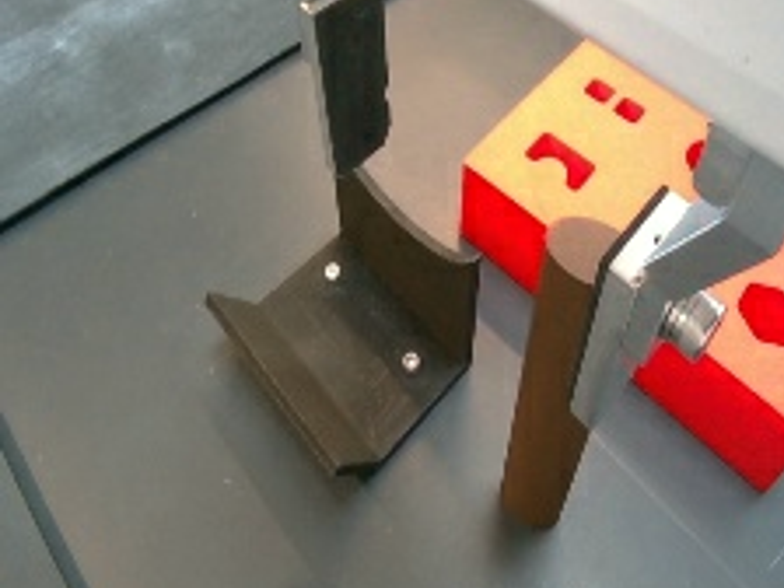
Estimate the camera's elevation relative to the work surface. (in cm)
28.4 cm
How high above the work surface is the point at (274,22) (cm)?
1.9 cm
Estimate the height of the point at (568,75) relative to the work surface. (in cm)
4.9 cm
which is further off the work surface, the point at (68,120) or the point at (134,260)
the point at (68,120)
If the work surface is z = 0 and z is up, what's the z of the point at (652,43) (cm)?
24.2 cm
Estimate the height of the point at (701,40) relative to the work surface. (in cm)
24.5 cm
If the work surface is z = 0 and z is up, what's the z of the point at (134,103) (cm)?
1.9 cm
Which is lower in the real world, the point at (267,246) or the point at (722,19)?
the point at (267,246)
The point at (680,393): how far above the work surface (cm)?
1.8 cm
